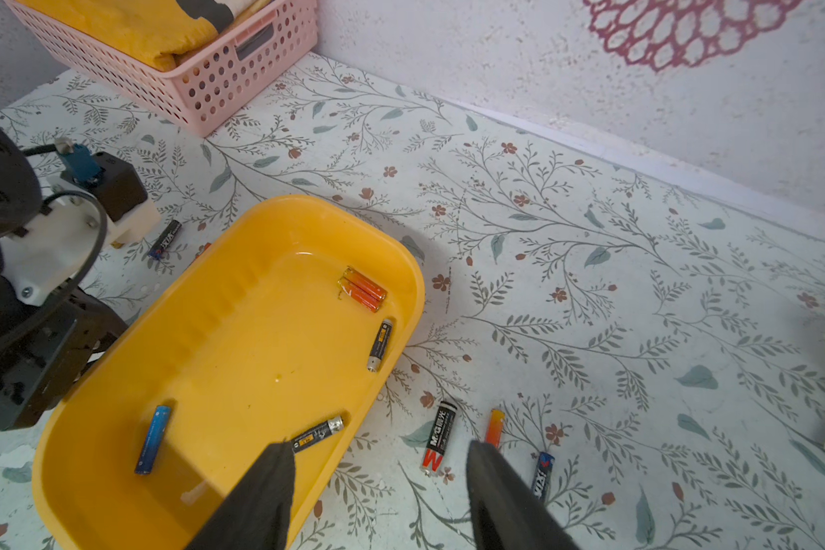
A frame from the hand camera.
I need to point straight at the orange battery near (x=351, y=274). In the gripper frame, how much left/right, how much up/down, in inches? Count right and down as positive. -1.1, 2.0
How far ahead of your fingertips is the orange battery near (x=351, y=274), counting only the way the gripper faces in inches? 8.4
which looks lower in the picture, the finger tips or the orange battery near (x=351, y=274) the finger tips
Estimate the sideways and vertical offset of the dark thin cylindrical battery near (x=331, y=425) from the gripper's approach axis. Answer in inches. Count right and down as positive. -1.5, 4.8
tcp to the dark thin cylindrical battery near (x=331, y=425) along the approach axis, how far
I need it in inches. 4.6
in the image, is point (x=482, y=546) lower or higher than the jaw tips lower
